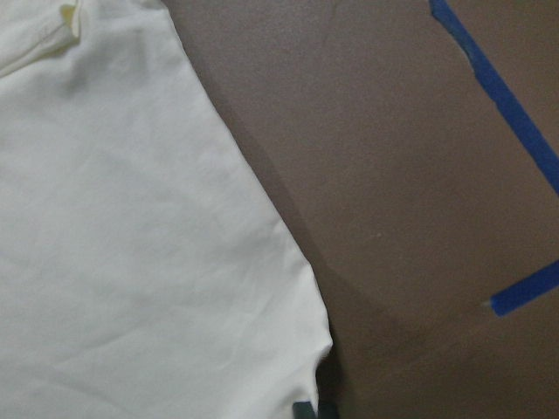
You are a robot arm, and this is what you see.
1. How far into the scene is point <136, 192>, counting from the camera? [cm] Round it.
It's roughly 23 centimeters from the lens.
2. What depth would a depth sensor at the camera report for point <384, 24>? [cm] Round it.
22 centimeters.
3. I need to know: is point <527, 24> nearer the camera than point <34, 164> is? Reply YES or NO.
YES
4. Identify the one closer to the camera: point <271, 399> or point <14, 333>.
Point <271, 399>, by the look of it.
